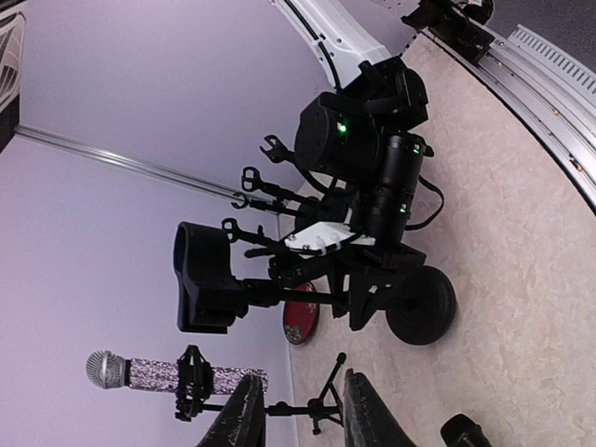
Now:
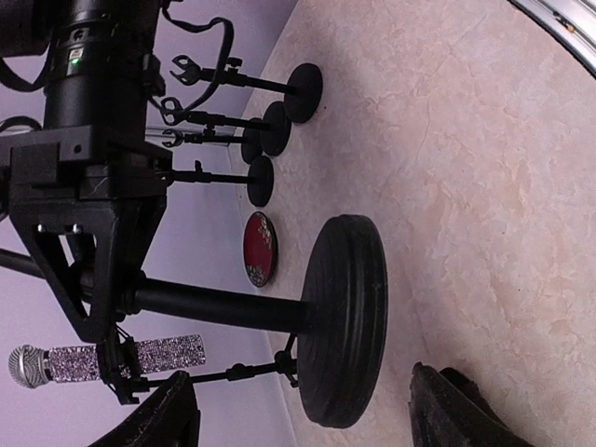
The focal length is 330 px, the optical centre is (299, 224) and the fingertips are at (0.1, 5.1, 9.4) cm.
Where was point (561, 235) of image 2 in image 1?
[553, 318]
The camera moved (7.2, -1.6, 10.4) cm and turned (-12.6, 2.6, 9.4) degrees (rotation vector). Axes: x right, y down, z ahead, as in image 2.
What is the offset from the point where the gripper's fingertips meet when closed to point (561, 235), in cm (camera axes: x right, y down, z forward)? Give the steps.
In image 1: (553, 318)
Lens distortion: too large to triangulate
Depth by eye ~ 21.0 cm
Right of the camera ~ 21.4 cm
Down from the camera ~ 0.9 cm
From the fingertips = (right, down, depth) - fingertips = (21.4, 0.9, 21.0) - (0.1, 5.1, 9.4) = (21.3, -4.2, 11.6) cm
Between the fingers? no
